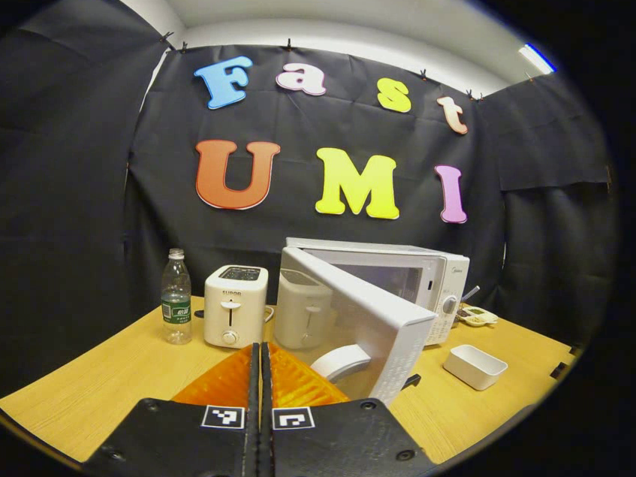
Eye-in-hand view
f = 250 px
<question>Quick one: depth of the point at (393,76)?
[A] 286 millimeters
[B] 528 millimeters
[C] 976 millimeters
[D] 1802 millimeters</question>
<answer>[C]</answer>
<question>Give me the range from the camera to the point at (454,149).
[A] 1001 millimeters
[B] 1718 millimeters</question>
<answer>[A]</answer>
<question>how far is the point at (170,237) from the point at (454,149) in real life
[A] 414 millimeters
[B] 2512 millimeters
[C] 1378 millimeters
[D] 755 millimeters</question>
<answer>[C]</answer>
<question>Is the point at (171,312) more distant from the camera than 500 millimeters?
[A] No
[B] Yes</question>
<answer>[A]</answer>
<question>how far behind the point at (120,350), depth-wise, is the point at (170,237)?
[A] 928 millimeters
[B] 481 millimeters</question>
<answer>[B]</answer>
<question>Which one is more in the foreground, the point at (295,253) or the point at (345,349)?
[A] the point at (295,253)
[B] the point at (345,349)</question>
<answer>[B]</answer>
